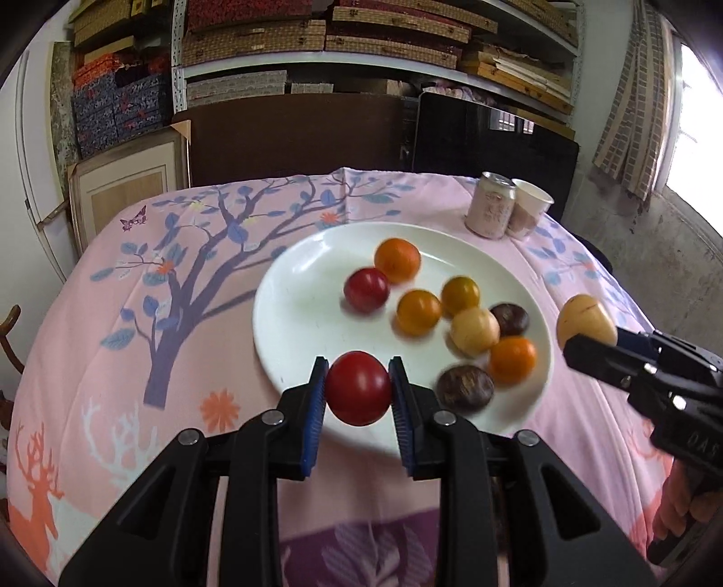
Input: The spot at column 402, row 417: more than 21 cm from the lens or not?
Output: Nope.
Input: what is distance of the spot at column 332, row 84 to the camera
(Unit: centimeters) Answer in a sentence.
Output: Along the camera's viewing axis, the spot at column 332, row 84 is 86.2 cm out.
Input: Distance of the spot at column 209, row 122 relative to the spot at column 332, row 84, in centimeters? Answer in a sentence.
Output: Between the spot at column 332, row 84 and the spot at column 209, row 122, the distance is 49.6 cm.
